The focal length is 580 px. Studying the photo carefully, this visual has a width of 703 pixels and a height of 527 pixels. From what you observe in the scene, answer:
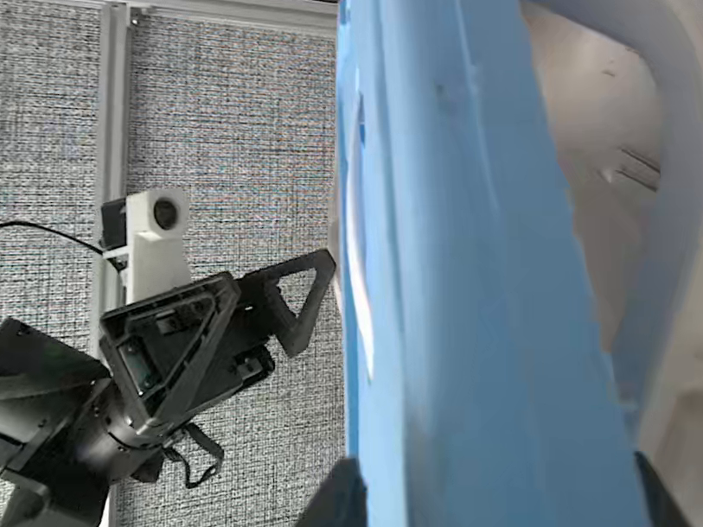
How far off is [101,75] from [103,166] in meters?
0.115

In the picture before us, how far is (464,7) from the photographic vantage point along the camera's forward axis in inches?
3.10

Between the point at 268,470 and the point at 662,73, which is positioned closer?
the point at 662,73

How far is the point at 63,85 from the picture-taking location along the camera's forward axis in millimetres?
852

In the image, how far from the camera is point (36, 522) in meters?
0.455

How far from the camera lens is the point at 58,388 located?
0.433 metres

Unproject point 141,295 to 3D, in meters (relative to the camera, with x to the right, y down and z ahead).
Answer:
(-0.130, 0.015, 0.423)

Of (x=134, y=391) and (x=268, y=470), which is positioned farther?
(x=268, y=470)

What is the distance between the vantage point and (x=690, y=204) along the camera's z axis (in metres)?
0.090

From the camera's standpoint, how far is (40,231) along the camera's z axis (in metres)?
0.863

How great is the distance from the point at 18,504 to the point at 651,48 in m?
0.485

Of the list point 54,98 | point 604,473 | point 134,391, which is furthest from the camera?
point 54,98

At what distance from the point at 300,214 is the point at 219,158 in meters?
0.140

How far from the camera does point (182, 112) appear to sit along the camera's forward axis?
888 millimetres

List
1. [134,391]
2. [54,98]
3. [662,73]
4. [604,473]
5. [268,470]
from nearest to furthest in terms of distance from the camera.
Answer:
1. [604,473]
2. [662,73]
3. [134,391]
4. [54,98]
5. [268,470]

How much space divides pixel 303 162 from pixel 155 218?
50.9 centimetres

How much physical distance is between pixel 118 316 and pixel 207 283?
52 mm

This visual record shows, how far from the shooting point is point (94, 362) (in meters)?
0.450

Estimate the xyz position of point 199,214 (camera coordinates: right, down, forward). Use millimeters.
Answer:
(-209, -73, 902)

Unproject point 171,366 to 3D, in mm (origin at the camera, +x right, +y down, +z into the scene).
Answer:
(-95, 50, 370)

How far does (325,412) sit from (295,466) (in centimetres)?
8.0

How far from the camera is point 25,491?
1.521ft
